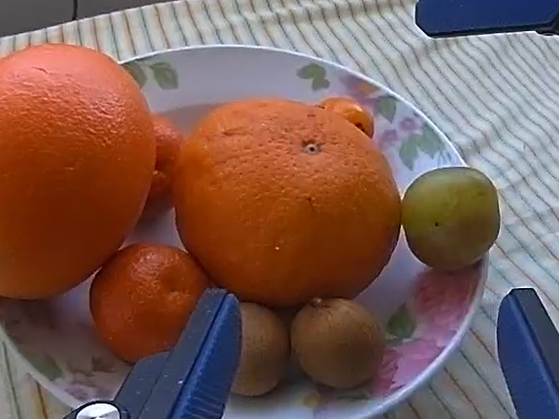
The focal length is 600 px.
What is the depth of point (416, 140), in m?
0.24
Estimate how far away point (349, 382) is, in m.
0.15
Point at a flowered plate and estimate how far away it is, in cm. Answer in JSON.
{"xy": [427, 306], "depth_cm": 18.7}
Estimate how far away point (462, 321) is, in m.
0.18
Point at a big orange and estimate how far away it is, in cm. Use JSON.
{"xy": [39, 171], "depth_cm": 13.0}
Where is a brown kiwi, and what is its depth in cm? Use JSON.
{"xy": [335, 337], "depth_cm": 15.3}
